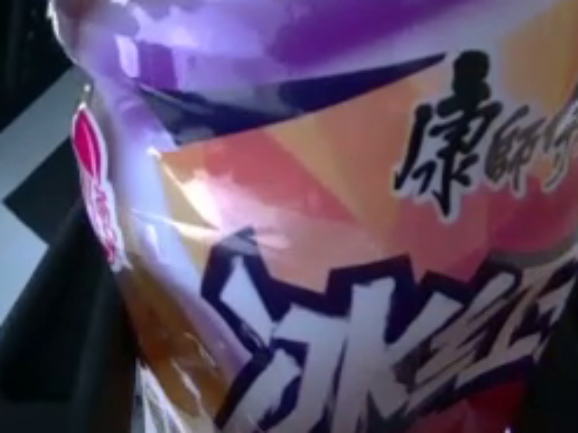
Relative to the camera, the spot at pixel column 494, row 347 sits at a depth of 85 millimeters.
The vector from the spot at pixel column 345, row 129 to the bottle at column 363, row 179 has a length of 5 millimeters.
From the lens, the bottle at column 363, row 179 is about 69 millimeters away.
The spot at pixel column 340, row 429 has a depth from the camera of 85 millimeters.
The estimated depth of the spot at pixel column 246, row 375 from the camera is 82 millimeters.
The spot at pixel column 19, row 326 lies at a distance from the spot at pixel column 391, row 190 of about 47 millimeters.
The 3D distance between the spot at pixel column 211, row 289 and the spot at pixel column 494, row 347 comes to 32 millimeters.
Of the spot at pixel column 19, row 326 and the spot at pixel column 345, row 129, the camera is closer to the spot at pixel column 345, row 129.
